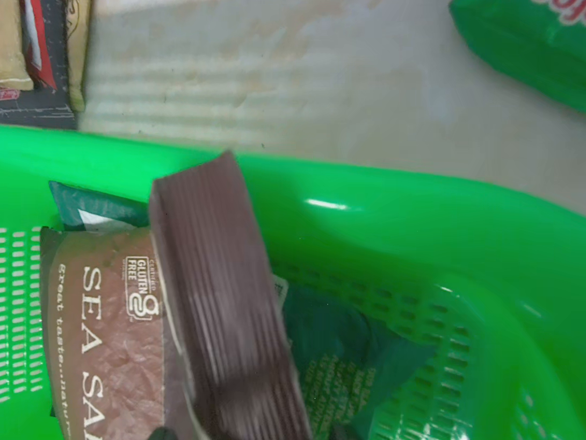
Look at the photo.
* **the spot at (474, 22) distance to camera:** 0.135m
* **range to the spot at (244, 29):** 0.197m
* **depth diff the spot at (21, 387) - the spot at (506, 109):** 0.112m
* **estimated depth of the spot at (136, 363):** 0.185m
* **depth order the spot at (499, 2) vs the spot at (3, 219) - farther:** The spot at (3, 219)
